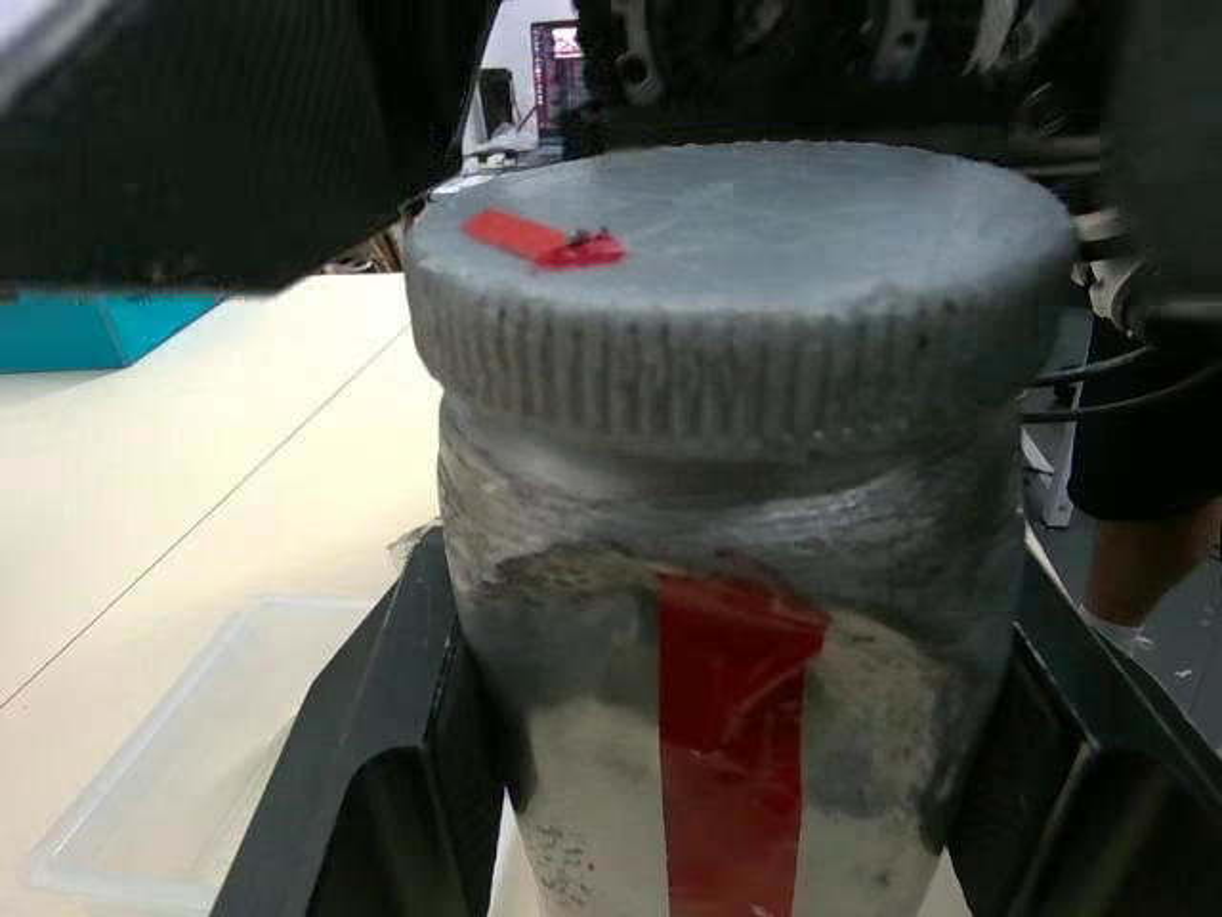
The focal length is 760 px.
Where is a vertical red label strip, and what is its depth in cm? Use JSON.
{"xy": [728, 877], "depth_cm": 6.7}
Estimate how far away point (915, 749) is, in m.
0.061
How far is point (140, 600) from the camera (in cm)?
34.6
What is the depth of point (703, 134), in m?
0.083
